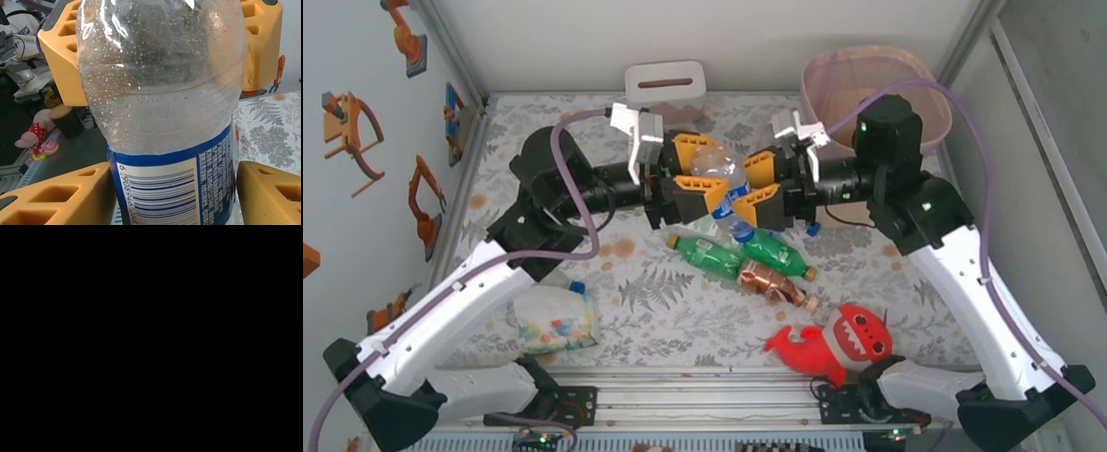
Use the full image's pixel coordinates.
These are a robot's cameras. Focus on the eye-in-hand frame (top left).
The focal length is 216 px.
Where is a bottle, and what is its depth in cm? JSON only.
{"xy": [165, 72], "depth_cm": 5.5}
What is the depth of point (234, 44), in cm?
6.1
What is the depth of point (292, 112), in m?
0.676
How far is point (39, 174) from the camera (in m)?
0.726
